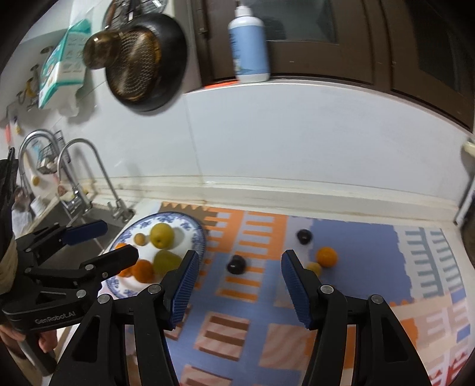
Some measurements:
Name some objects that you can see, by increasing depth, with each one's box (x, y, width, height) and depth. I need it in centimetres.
1. small yellow fruit: [306, 262, 16, 15]; 23.2 cm
2. orange fruit: [316, 247, 22, 21]; 24.3 cm
3. small yellow fruit: [153, 250, 29, 26]; 24.4 cm
4. small yellow fruit: [150, 223, 25, 26]; 29.7 cm
5. blue and white plate: [106, 212, 100, 86]; 33.3 cm
6. silver faucet: [57, 138, 77, 84]; 40.9 cm

